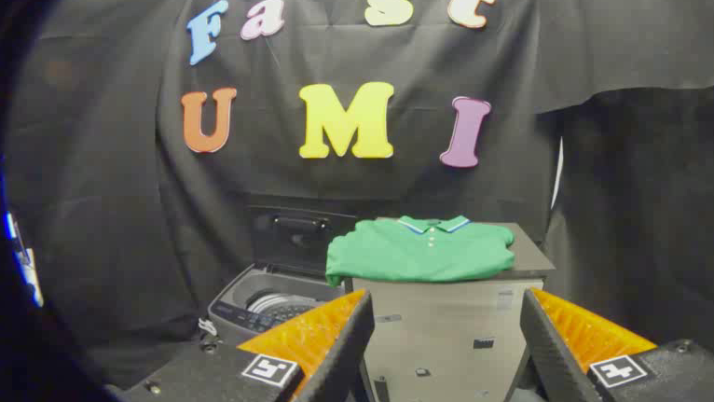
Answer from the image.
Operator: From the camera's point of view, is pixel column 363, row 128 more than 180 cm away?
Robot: no
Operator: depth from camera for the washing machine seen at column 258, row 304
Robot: I'd estimate 0.756 m.
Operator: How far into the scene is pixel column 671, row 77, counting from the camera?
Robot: About 0.264 m from the camera.
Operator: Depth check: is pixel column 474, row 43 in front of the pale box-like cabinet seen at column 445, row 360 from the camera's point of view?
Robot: no
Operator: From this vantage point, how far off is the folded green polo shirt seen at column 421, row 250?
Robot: Its depth is about 0.549 m.
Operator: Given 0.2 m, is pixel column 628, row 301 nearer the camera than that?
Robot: no
